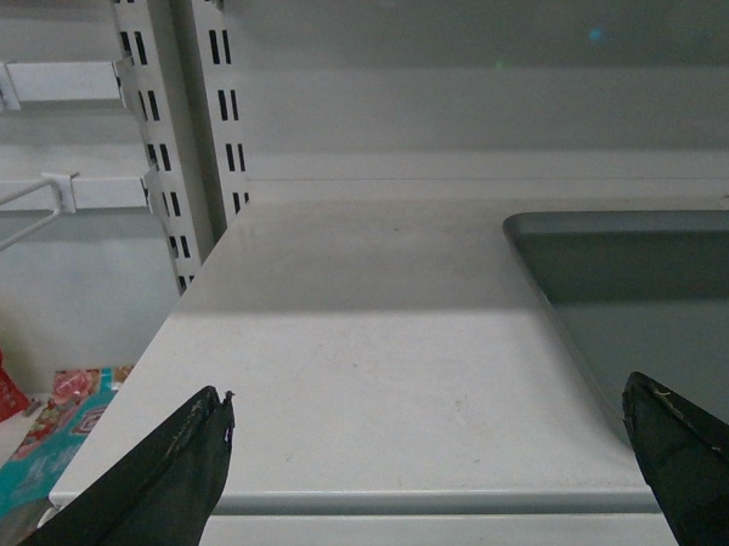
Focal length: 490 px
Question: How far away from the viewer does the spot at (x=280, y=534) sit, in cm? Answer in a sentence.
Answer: Measured from the camera, the spot at (x=280, y=534) is 20.2 centimetres away.

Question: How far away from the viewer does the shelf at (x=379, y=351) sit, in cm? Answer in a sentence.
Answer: Measured from the camera, the shelf at (x=379, y=351) is 29.2 centimetres away.

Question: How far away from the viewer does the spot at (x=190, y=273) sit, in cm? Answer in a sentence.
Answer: Measured from the camera, the spot at (x=190, y=273) is 55.8 centimetres away.

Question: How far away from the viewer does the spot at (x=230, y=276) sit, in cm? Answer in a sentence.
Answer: Measured from the camera, the spot at (x=230, y=276) is 38.2 centimetres away.

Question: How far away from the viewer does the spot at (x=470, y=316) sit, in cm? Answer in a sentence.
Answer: Measured from the camera, the spot at (x=470, y=316) is 32.3 centimetres away.

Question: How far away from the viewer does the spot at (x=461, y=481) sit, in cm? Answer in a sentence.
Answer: Measured from the camera, the spot at (x=461, y=481) is 20.9 centimetres away.

